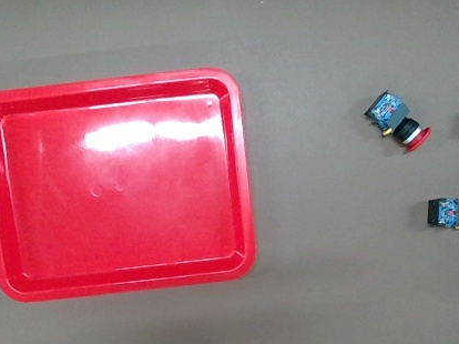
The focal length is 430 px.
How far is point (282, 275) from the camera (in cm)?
57.8
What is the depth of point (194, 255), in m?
0.571
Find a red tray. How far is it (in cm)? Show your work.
Pixel: (114, 180)
Edge pixels: (101, 80), (125, 290)
Apparent size = sqrt((125 - 101)^2 + (290 - 80)^2) = 211 px
Real size: about 25.9 cm
Distance from the camera = focal length * real size / apparent size = 430 * 25.9 / 211 = 52.8 cm
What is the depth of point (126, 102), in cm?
54.7
